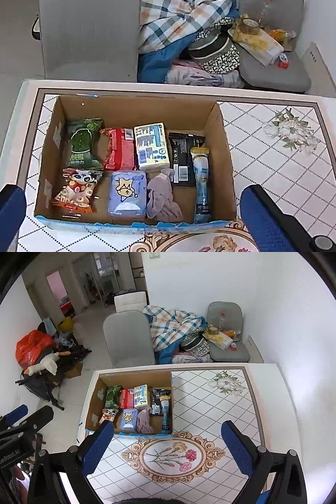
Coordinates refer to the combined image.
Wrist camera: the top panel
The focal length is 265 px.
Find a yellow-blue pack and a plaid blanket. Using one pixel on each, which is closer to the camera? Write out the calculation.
Yellow-blue pack: at (151, 146), depth: about 53.2 cm
Plaid blanket: at (173, 1), depth: about 113.9 cm
Compare the depths: 53.2 < 113.9
Closer: yellow-blue pack
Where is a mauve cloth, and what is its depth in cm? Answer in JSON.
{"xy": [162, 198], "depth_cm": 47.1}
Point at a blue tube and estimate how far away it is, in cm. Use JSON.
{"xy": [202, 187], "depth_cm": 49.6}
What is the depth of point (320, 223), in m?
0.483
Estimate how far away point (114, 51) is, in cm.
103.9
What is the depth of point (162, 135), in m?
0.545
